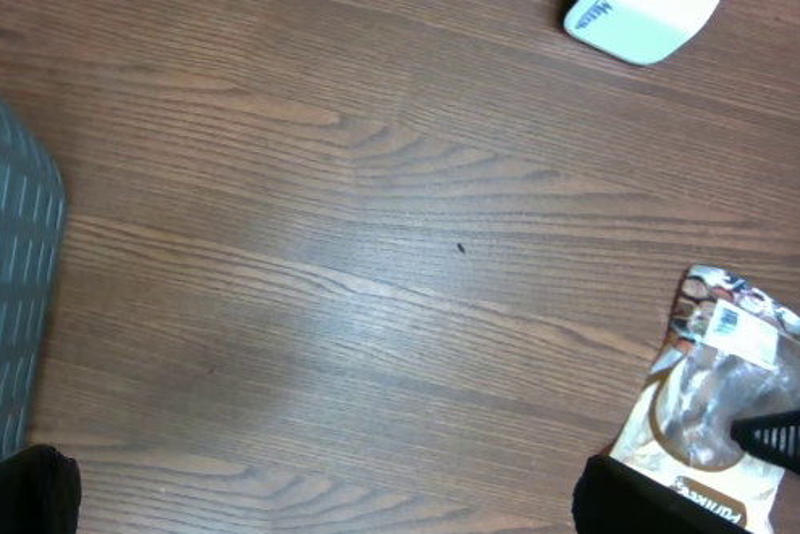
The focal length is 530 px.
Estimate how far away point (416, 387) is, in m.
0.414
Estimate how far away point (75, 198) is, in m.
0.391
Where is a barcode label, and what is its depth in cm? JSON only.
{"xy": [737, 334], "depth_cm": 44.0}
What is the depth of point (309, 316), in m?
0.406
